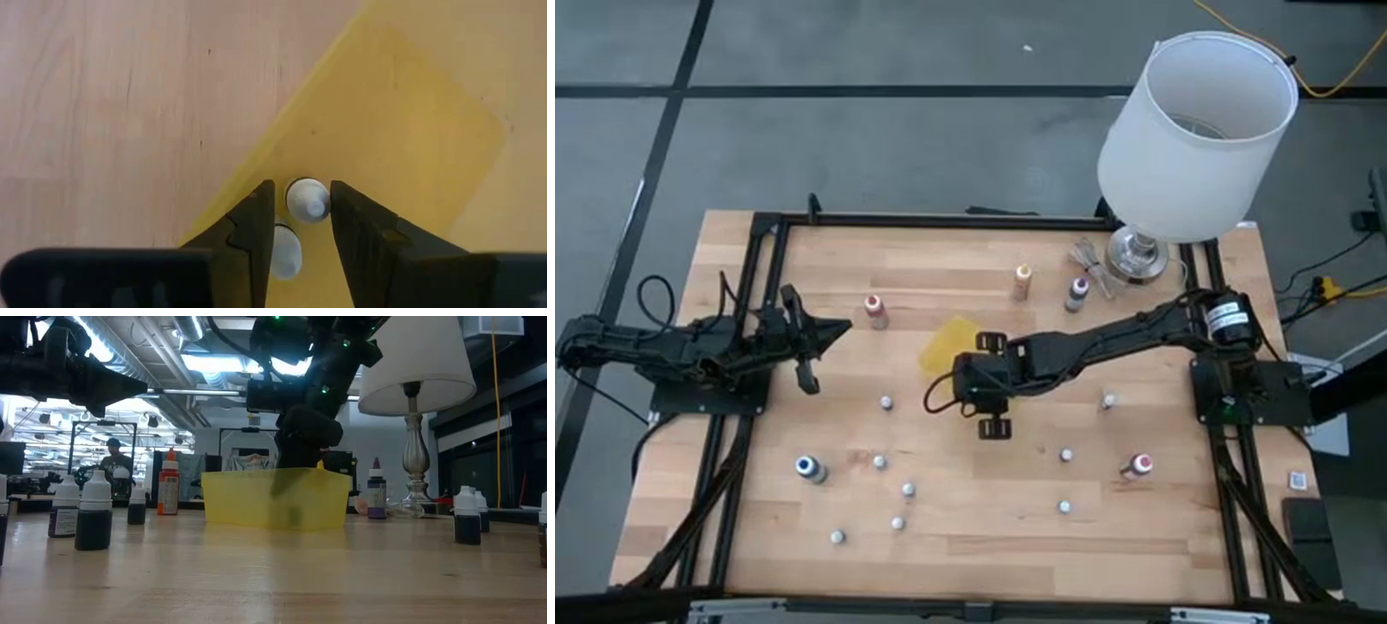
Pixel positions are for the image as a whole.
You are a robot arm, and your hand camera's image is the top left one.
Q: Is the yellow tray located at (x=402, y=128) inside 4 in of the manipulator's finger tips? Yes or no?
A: yes
